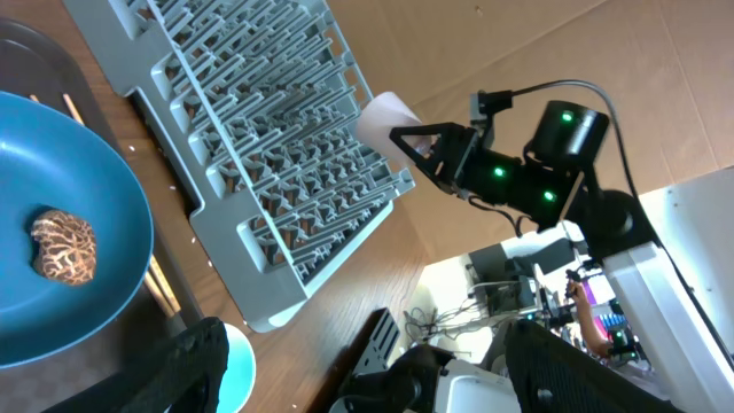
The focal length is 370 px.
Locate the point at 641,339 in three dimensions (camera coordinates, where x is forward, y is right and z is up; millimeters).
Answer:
(389, 287, -139)

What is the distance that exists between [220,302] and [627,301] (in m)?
0.45

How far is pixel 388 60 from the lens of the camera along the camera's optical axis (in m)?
0.93

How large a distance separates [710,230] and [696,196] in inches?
11.82

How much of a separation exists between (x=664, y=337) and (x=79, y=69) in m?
0.66

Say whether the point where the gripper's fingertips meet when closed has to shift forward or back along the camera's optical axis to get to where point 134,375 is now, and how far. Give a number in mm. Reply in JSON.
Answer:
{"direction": "back", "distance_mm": 32}

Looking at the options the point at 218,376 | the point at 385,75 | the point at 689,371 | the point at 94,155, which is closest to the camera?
the point at 218,376

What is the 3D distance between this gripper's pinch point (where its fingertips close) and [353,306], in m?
0.58

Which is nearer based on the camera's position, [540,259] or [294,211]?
[294,211]

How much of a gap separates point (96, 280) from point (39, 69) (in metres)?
0.21

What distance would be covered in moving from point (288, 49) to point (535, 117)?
560 mm

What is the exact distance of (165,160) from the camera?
440mm

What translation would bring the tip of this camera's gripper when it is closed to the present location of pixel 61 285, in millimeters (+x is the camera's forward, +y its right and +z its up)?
(210, -254, -31)

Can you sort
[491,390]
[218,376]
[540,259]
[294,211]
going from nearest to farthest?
[218,376] → [491,390] → [294,211] → [540,259]

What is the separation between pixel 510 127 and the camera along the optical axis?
87.4 cm

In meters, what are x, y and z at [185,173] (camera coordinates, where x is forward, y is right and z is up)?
(0.419, -0.209, 0.038)

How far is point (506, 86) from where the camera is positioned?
855 mm

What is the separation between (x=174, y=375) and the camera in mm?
69

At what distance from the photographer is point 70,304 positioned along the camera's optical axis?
0.30 meters

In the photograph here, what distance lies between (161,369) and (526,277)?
3.81 m

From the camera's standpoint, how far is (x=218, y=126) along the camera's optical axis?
1.275 feet

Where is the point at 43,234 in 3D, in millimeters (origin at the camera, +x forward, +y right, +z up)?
(291, -259, -22)

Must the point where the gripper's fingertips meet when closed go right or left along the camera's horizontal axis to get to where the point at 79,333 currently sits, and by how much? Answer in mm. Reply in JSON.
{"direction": "left", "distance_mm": 215}

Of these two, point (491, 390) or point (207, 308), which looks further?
point (491, 390)

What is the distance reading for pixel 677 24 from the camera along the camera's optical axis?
71.8 cm

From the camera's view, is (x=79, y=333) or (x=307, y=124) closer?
(x=79, y=333)

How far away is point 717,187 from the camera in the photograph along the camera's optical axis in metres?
2.97
